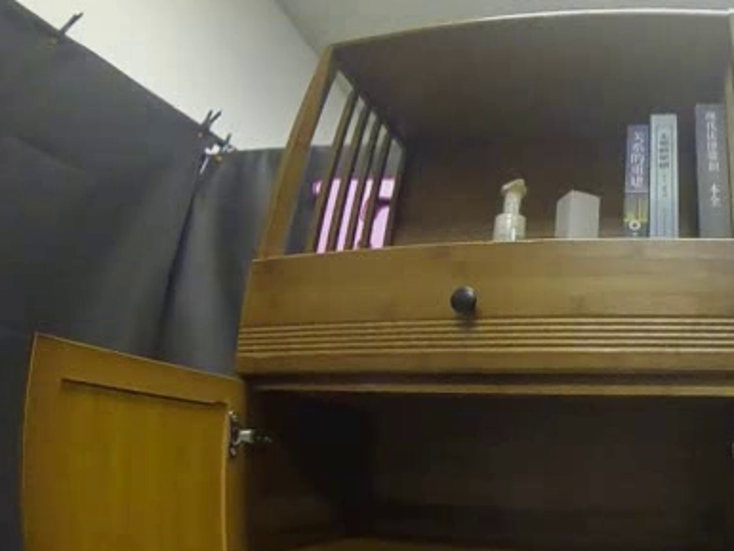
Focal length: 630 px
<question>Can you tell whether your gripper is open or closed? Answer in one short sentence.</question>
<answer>No, my gripper isn't visible in this photo.</answer>
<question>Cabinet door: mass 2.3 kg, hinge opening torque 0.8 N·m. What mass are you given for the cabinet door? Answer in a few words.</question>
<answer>2.3 kg</answer>
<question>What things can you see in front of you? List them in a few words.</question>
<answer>Wooden cabinet, books, pump bottle, white block, dark curtain</answer>
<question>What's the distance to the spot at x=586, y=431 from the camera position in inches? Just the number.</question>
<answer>33.5</answer>
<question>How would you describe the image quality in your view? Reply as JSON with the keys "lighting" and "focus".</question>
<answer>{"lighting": "dim", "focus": "slightly soft"}</answer>
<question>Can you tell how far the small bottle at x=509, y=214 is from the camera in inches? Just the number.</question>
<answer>35.2</answer>
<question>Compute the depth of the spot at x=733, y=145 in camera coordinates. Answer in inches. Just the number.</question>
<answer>25.1</answer>
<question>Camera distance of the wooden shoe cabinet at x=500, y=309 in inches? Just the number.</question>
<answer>23.0</answer>
